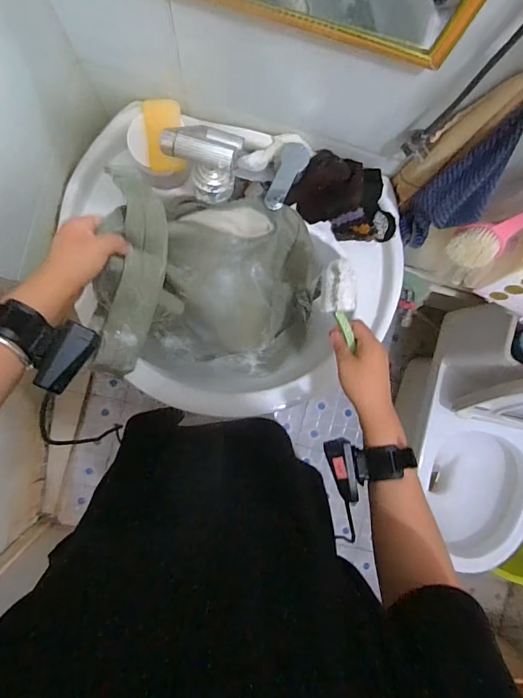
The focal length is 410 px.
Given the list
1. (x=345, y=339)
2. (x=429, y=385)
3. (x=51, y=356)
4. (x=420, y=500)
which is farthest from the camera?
(x=429, y=385)

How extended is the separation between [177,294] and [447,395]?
773mm

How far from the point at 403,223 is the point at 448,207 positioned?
0.268 feet

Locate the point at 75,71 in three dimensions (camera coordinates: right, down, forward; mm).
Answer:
(-252, -376, 558)

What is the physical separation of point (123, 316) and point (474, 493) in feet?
3.623

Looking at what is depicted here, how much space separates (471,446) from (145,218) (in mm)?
1117

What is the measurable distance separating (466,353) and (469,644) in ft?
2.502

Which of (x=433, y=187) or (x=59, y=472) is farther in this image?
(x=59, y=472)

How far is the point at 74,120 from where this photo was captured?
58.5cm

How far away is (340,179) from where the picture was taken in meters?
0.617

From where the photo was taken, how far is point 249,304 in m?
0.649

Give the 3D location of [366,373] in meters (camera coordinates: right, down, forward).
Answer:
(0.121, 0.028, 0.474)

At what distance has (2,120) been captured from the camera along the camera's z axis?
17.52 inches

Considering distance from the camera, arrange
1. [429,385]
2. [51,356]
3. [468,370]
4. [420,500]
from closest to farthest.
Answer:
1. [51,356]
2. [420,500]
3. [468,370]
4. [429,385]

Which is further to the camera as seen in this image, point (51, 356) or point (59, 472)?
point (59, 472)

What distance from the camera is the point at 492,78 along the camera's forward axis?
0.405 meters

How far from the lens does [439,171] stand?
1.751 feet

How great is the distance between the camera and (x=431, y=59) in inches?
15.09

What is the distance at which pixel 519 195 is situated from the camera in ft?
1.689

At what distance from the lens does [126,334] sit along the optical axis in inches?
19.20

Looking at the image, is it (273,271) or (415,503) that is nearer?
(415,503)

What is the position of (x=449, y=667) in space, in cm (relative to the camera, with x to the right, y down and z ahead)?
(14.6, 24.6, 31.8)

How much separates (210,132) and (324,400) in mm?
425
